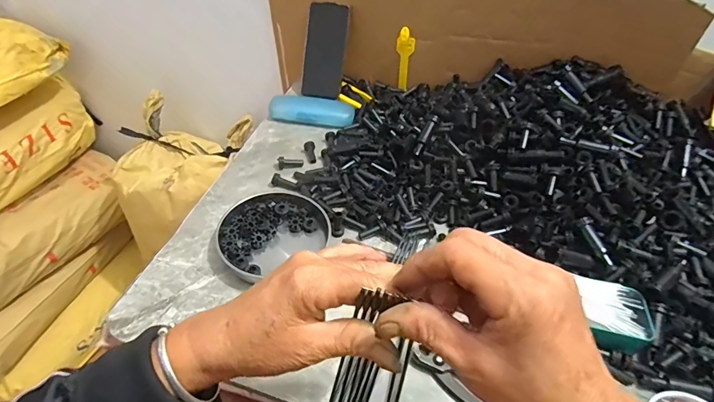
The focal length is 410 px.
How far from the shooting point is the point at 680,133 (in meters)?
0.67

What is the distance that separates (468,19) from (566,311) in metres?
0.65

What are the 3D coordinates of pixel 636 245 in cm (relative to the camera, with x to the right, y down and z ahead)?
(33.4, 5.4, 50.7)

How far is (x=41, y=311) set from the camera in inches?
41.17

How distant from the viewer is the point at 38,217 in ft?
3.26

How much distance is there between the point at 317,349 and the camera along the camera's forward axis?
0.24m

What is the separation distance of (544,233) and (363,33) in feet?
1.66

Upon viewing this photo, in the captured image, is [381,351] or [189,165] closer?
[381,351]

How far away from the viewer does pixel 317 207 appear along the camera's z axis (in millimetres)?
550

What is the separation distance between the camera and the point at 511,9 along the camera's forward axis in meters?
0.68

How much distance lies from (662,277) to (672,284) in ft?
0.04

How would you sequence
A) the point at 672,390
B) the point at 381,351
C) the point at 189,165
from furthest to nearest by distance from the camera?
1. the point at 189,165
2. the point at 672,390
3. the point at 381,351

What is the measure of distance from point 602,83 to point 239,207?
58.0 centimetres

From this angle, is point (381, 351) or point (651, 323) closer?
point (381, 351)

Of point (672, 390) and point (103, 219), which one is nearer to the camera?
point (672, 390)

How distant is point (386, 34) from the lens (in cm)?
78.3

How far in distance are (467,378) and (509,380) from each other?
0.02m

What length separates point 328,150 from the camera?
657 millimetres

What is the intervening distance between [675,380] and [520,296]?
0.38 m

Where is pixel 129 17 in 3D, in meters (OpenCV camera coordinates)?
(-0.697, -0.562, 1.210)

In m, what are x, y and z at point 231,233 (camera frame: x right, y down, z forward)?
(-0.165, 0.042, 0.524)

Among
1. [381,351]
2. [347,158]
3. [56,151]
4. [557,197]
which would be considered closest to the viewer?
[381,351]

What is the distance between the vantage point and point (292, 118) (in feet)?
2.44
